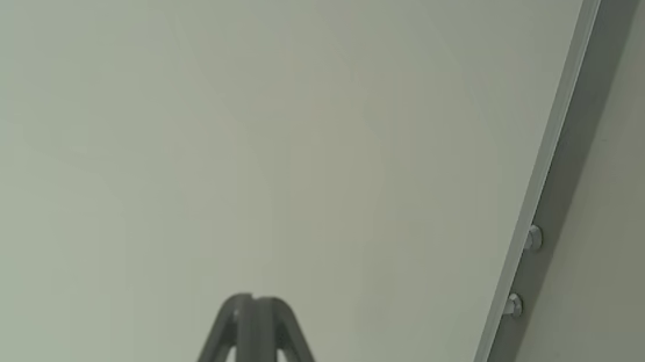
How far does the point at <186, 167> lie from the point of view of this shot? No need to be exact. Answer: About 64 centimeters.
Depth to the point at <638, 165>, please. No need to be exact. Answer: About 68 centimeters.
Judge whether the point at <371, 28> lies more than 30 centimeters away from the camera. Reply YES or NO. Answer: YES.
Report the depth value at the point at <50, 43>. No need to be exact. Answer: About 55 centimeters.
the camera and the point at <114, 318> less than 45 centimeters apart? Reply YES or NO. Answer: NO.
